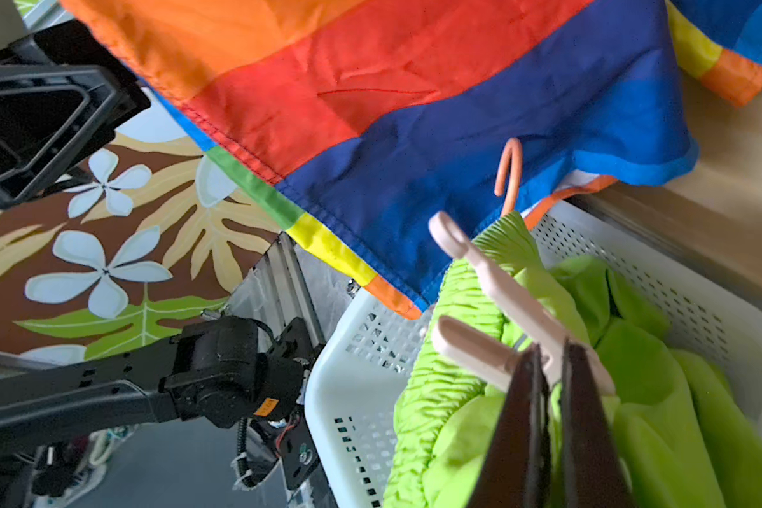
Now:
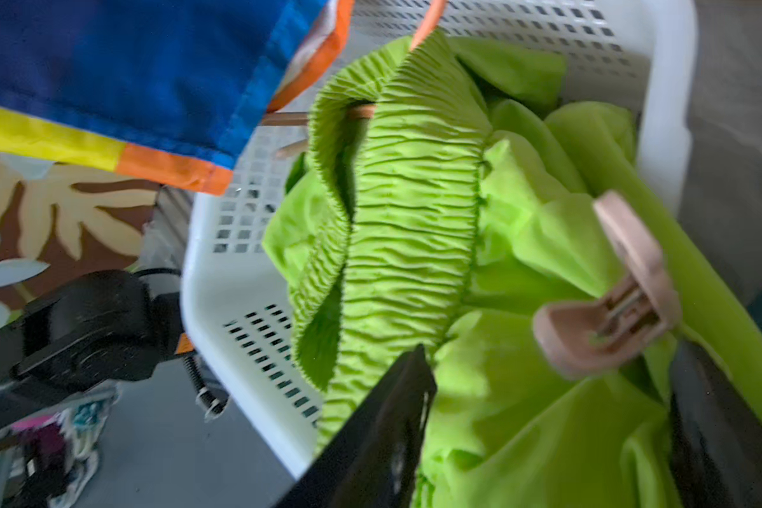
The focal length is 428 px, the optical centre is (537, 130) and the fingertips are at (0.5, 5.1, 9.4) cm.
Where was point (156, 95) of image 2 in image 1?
[405, 247]
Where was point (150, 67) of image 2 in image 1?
[411, 228]
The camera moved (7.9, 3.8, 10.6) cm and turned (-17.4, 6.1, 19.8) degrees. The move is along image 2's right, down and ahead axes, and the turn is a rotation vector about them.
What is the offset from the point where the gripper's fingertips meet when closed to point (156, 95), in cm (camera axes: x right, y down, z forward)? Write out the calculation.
Same point in image 1: (405, 247)
Lens distortion: small
Without the rotation = (405, 247) rotated by (17.4, -6.1, -19.8) degrees = (387, 163)
Shift in x = 387 − 156 = 231 px
Pixels from centre = 387 − 537 = -150 px
Depth = (focal length × move right − pixels from centre × move ahead) / shift = (428 × 7.9 − (-150) × 10.6) / 231 = (3381.2 − (-1590)) / 231 = 4971.2 / 231 = 21.5 cm
Right of the camera ≈ -19.2 cm
Down from the camera ≈ -1.6 cm
Offset = (right, down, depth) − fingertips = (-19.2, -1.6, 21.5) − (0.5, 5.1, 9.4) = (-19.7, -6.7, 12.1) cm
Would closing now pinch that exact spot? no
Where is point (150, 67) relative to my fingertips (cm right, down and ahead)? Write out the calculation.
Same point in image 1: (411, 228)
Lens distortion: small
Without the rotation = (411, 228) rotated by (17.4, -6.1, -19.8) degrees = (385, 144)
Shift in x = 385 − 150 = 235 px
Pixels from centre = 385 − 537 = -152 px
Depth = (focal length × move right − pixels from centre × move ahead) / shift = (428 × 7.9 − (-152) × 10.6) / 235 = (3381.2 − (-1611.2)) / 235 = 4992.4 / 235 = 21.2 cm
Right of the camera ≈ -19.3 cm
Down from the camera ≈ -2.9 cm
Offset = (right, down, depth) − fingertips = (-19.3, -2.9, 21.2) − (0.5, 5.1, 9.4) = (-19.8, -8.0, 11.8) cm
Would closing now pinch that exact spot? no
